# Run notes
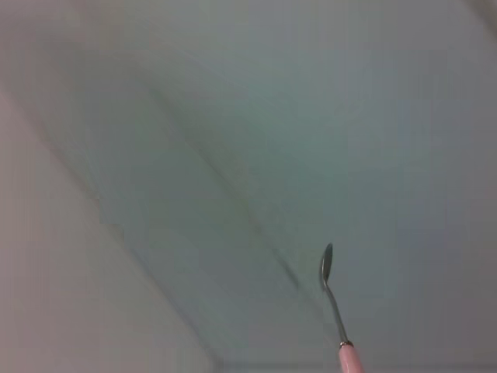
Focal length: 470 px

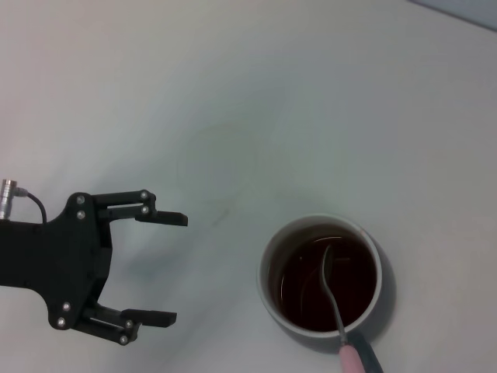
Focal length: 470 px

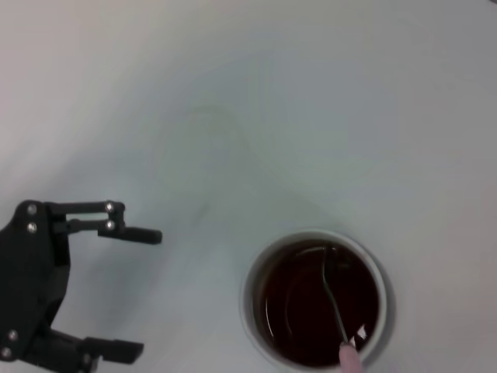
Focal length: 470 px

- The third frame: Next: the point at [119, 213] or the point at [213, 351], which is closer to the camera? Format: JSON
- {"result": "point at [119, 213]"}
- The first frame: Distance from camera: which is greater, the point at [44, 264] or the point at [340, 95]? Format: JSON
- {"result": "point at [44, 264]"}
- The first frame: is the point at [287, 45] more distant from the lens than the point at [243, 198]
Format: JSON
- {"result": false}
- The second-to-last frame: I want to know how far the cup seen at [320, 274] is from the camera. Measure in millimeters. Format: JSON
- {"result_mm": 371}
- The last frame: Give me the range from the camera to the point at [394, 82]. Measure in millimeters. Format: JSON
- {"result_mm": 366}
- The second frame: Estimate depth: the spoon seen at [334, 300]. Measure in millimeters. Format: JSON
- {"result_mm": 359}
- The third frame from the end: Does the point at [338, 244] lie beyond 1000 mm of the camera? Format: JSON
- {"result": false}
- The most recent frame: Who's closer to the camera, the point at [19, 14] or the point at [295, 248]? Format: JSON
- {"result": "point at [295, 248]"}
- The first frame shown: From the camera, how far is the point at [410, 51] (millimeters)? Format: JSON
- {"result_mm": 416}
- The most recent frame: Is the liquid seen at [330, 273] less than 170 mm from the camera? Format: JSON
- {"result": false}
